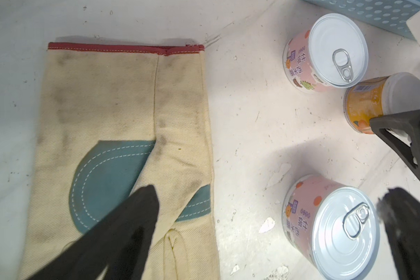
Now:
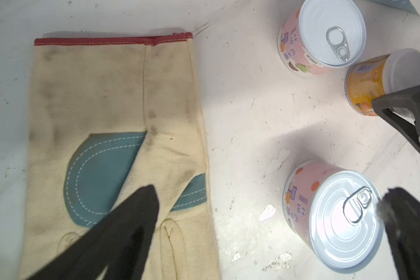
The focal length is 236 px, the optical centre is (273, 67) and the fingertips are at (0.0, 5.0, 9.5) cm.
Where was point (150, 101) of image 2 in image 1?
[160, 110]
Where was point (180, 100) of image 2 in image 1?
[190, 111]
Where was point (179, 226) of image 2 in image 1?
[182, 237]
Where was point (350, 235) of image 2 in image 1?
[349, 249]
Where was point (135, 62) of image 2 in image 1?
[147, 71]
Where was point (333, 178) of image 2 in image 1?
[335, 193]
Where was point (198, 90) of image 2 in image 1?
[206, 101]
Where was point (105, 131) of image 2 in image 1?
[114, 138]
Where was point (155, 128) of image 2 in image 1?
[164, 137]
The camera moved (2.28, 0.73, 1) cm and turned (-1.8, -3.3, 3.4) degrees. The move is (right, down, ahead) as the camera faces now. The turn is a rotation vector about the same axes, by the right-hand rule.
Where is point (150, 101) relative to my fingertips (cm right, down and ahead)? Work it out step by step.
Same point in image 1: (160, 110)
Lens distortion: small
Corrected for the turn = (160, 110) rotated by (1.8, 3.3, -3.4) degrees = (179, 107)
Disparity in x = 179 − 150 = 29 px
Pixels from centre = 179 − 273 = -94 px
Depth = (focal length × move right − pixels from centre × move ahead) / disparity = (236 × 2.28 − (-94) × 1) / 29 = (538.08 − (-94)) / 29 = 632.08 / 29 = 21.8 cm
Right of the camera ≈ -11.4 cm
Down from the camera ≈ 2.9 cm
From the fingertips = (right, down, depth) − fingertips = (-11.4, 2.9, 21.8) − (0.0, 5.0, 9.5) = (-11.4, -2.1, 12.3) cm
Between the fingers? no
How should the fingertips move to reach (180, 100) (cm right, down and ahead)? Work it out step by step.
Same point in image 1: (190, 111)
Lens distortion: small
Corrected for the turn = (190, 111) rotated by (1.8, 3.3, -3.4) degrees = (208, 107)
Disparity in x = 208 − 180 = 28 px
Pixels from centre = 208 − 273 = -65 px
Depth = (focal length × move right − pixels from centre × move ahead) / disparity = (236 × 2.28 − (-65) × 1) / 28 = (538.08 − (-65)) / 28 = 603.08 / 28 = 21.5 cm
Right of the camera ≈ -8.4 cm
Down from the camera ≈ 2.8 cm
From the fingertips = (right, down, depth) − fingertips = (-8.4, 2.8, 21.5) − (0.0, 5.0, 9.5) = (-8.4, -2.2, 12.0) cm
Between the fingers? no
